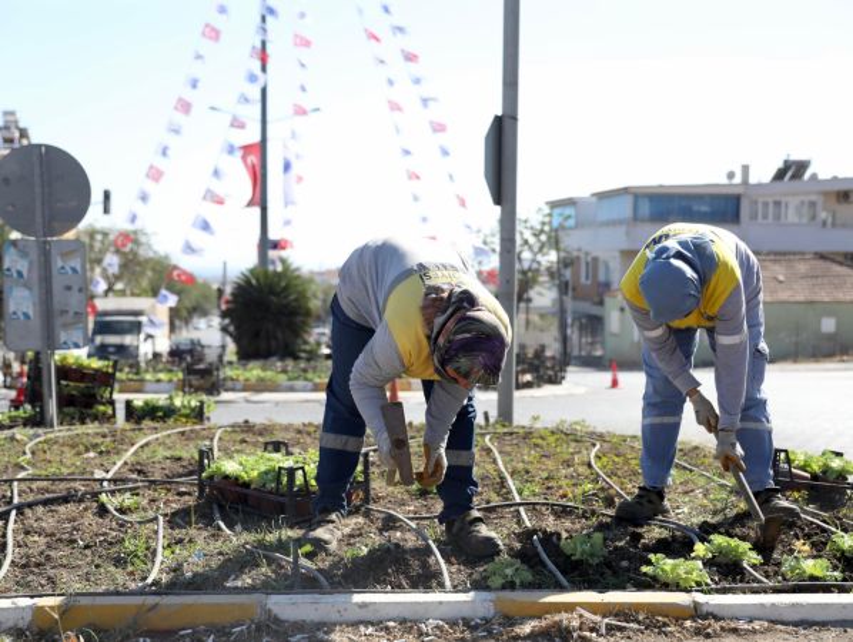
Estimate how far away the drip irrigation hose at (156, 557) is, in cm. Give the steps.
Edge pixels: (163, 516), (143, 588)
Real span: about 33.8 cm
Span in the image = sqrt((163 - 143)^2 + (588 - 516)^2) = 75 px
Focal length: about 930 px
Depth = focal length * real span / span in the image = 930 * 33.8 / 75 = 419.1 cm
